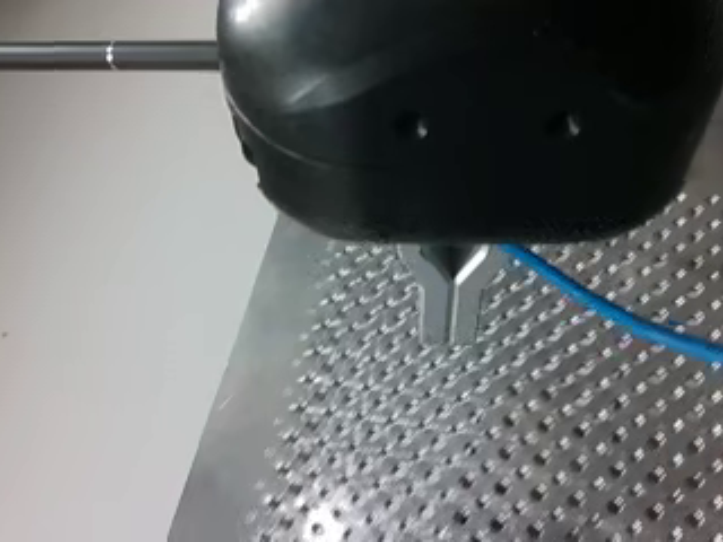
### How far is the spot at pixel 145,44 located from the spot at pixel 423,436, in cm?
approx. 52.0 cm

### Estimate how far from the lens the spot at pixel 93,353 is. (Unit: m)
approx. 1.404 m

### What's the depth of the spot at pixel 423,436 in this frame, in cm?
approx. 40.8 cm

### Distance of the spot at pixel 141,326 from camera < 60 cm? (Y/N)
N

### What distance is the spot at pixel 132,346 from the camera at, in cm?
approx. 139.4 cm

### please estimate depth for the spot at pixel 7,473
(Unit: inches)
approx. 51.3 in

